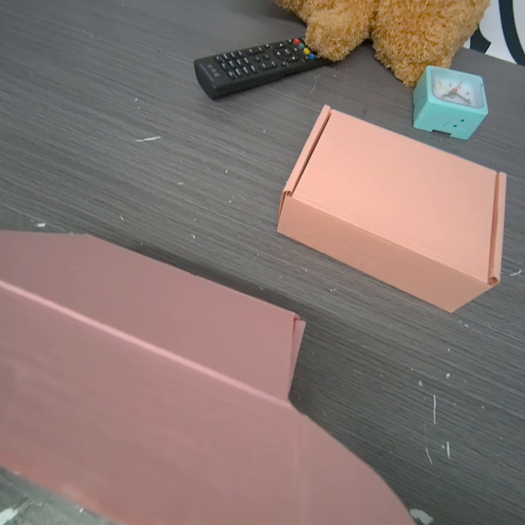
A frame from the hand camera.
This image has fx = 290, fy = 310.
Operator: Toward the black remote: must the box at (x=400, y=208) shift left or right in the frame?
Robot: Left
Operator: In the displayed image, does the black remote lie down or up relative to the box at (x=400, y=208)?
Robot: Up
